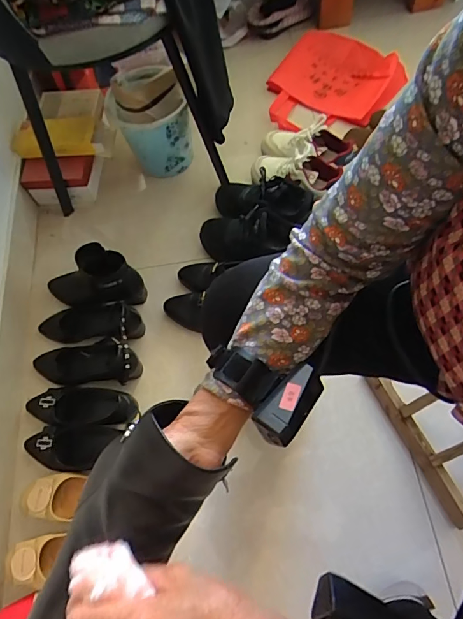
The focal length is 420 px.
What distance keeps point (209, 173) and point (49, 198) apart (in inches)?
17.01

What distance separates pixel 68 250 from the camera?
1108 millimetres

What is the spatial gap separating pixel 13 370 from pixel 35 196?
0.470m

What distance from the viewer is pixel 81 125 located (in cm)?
103.9

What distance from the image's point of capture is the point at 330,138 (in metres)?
1.083

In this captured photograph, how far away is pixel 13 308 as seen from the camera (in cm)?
100.9

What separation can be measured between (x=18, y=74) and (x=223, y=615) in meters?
0.953

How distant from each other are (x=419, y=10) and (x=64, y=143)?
1.187 meters

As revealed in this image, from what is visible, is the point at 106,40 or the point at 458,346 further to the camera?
the point at 106,40

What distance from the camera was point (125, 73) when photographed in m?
1.020

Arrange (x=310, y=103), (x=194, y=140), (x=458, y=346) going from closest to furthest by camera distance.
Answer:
(x=458, y=346), (x=194, y=140), (x=310, y=103)

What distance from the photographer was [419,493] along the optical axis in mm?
777

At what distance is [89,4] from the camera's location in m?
0.659

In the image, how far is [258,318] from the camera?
14.83 inches

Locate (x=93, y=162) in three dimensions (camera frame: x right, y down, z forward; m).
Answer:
(-0.351, -0.374, 1.073)

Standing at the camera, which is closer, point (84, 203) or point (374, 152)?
point (374, 152)

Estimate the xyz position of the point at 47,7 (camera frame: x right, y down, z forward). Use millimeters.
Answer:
(-290, -476, 663)

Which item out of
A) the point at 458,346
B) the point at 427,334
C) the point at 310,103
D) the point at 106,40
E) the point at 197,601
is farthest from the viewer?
the point at 310,103

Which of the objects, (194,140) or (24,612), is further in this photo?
(194,140)

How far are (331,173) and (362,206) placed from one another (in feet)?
2.521

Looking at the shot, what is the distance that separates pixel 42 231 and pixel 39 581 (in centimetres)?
78.9

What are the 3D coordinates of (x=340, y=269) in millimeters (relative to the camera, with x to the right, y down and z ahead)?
(94, -35, 365)

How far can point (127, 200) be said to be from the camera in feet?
3.701
